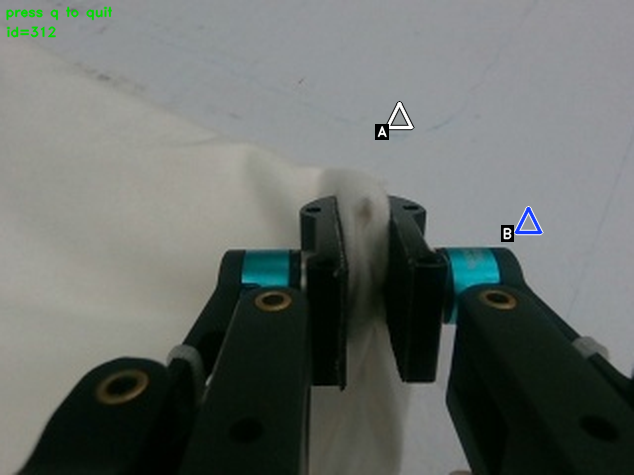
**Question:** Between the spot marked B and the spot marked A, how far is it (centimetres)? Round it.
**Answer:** 7 cm

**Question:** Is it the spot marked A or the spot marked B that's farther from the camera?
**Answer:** the spot marked A

